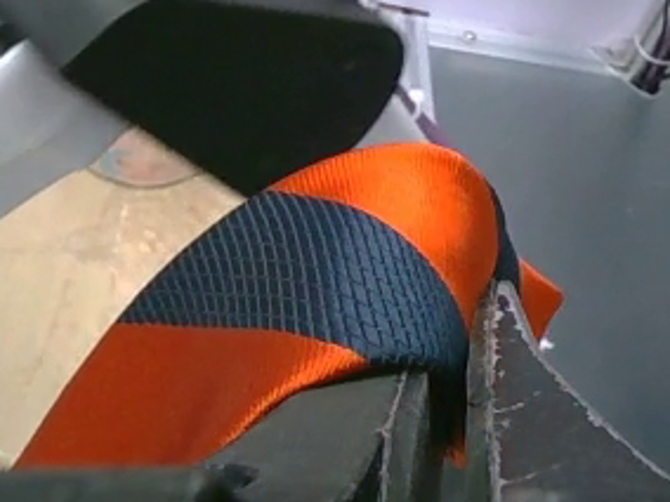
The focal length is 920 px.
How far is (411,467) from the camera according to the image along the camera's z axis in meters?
0.083

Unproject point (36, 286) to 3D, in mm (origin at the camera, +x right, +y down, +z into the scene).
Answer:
(-169, 18, 579)

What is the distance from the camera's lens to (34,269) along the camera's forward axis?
584 mm

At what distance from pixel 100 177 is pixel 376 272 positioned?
0.545 meters

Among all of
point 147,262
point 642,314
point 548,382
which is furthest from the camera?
point 642,314

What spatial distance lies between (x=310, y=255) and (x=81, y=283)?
492 mm

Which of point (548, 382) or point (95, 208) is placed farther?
point (95, 208)

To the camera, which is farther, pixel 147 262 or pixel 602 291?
pixel 602 291

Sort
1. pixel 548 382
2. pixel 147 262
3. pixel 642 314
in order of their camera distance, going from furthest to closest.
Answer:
pixel 642 314 → pixel 147 262 → pixel 548 382

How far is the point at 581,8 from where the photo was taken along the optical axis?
779 mm

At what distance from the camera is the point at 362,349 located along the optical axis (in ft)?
0.347

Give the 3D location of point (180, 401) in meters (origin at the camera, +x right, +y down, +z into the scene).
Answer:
(-0.018, 0.018, 0.117)

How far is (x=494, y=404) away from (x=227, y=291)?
0.039 metres

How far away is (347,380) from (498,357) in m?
0.017

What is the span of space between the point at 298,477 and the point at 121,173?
0.575 meters

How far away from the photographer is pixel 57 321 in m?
0.569

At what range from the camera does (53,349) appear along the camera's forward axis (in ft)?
1.831

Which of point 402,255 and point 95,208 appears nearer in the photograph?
point 402,255

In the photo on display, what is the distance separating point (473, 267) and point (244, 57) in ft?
0.335

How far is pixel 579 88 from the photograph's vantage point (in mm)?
785

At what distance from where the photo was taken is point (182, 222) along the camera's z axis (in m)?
0.626

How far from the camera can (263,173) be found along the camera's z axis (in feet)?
0.816

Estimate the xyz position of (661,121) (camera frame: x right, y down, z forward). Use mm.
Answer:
(291, -114, 784)
